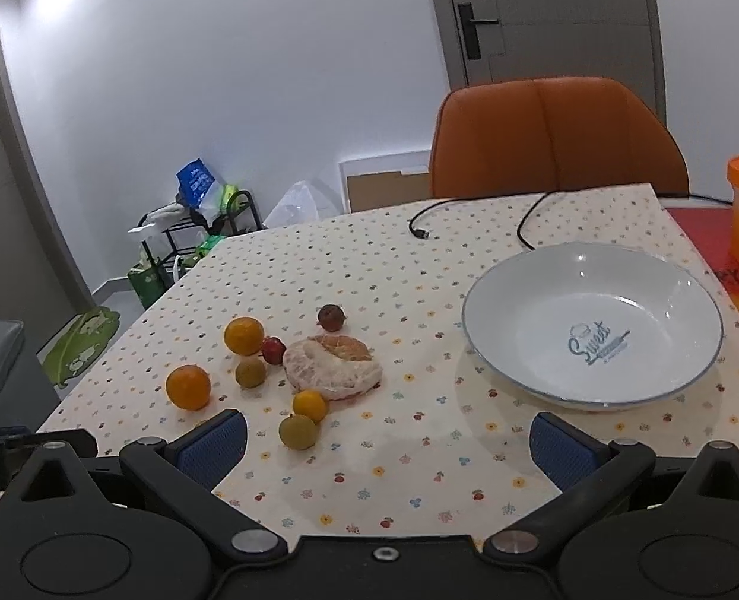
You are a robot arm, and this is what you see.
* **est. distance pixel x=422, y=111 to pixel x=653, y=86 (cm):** 97.6
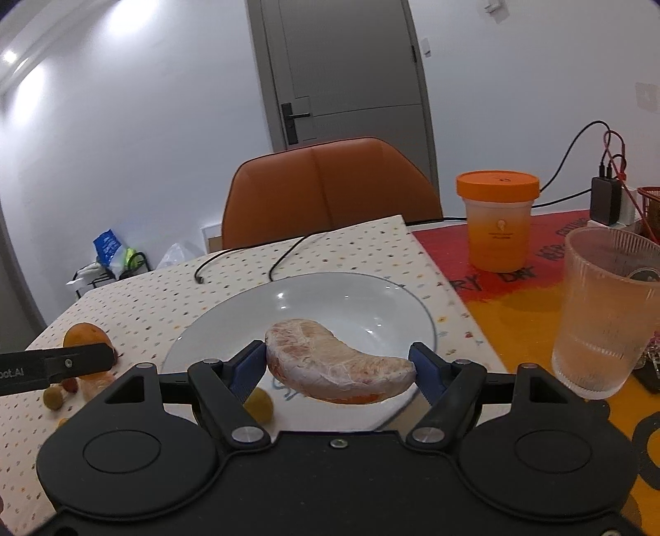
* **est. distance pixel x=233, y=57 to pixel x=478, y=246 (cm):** 168.8
